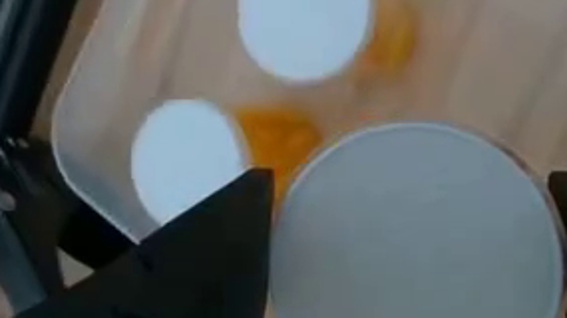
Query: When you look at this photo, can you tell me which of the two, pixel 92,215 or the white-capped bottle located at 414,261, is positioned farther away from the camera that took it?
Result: That would be pixel 92,215.
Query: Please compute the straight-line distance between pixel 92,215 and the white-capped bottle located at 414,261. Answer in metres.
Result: Around 0.237 m, point to point.
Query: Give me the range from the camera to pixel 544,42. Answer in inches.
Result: Approximately 8.9 in.
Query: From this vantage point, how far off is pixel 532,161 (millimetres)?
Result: Roughly 232 mm from the viewpoint.
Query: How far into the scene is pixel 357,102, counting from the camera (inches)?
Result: About 10.2 in from the camera.
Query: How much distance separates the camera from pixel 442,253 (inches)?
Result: Close to 3.6 in.
